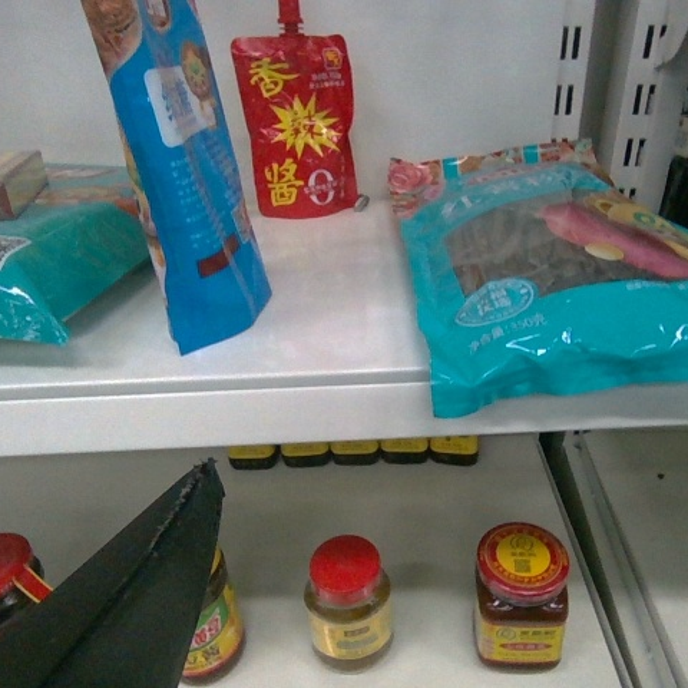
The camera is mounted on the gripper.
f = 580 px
- Give the straight-line distance between the yellow-and-red lid and the tool tip.
- around 35.7cm
- What side-to-side motion aligns the claw with the upright blue pouch?
- 11.2cm left
- How far back from the lens is the upright blue pouch?
- around 27.6cm
